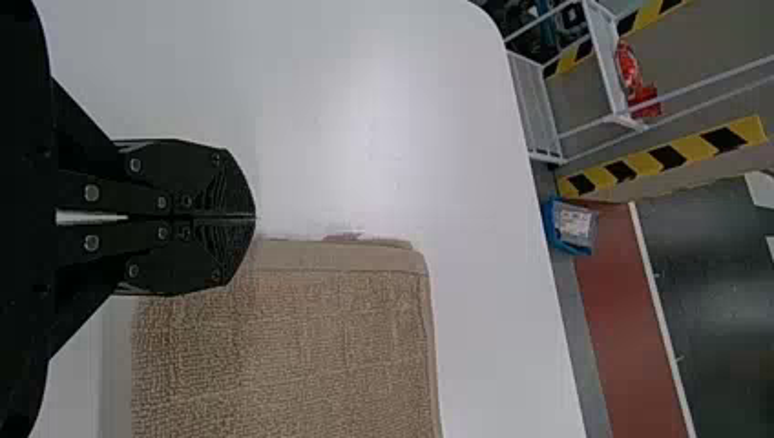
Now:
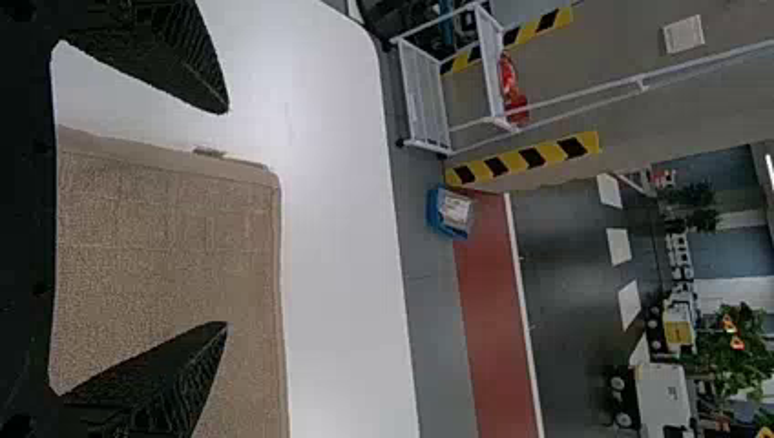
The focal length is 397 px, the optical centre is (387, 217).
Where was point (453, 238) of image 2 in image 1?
[574, 255]
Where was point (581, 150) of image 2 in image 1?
[737, 141]
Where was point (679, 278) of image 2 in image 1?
out of view
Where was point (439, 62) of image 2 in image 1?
[541, 66]
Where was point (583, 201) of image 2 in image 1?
[728, 206]
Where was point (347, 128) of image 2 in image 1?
[482, 128]
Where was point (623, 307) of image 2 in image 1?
out of view
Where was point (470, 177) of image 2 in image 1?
[588, 187]
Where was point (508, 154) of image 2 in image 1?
[635, 156]
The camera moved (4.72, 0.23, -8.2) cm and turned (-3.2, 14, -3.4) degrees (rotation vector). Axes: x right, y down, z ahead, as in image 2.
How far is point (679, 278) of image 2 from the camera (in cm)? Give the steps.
In image 1: out of view, so can't triangulate
Depth ≈ 1230.1 cm
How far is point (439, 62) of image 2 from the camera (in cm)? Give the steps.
In image 1: (541, 66)
Lens distortion: small
Without the rotation = (541, 66) rotated by (3.2, -14, 3.4) degrees = (448, 57)
Shift in x = 448 − 439 = 9 px, too small to triangulate
Depth ≈ 222.9 cm
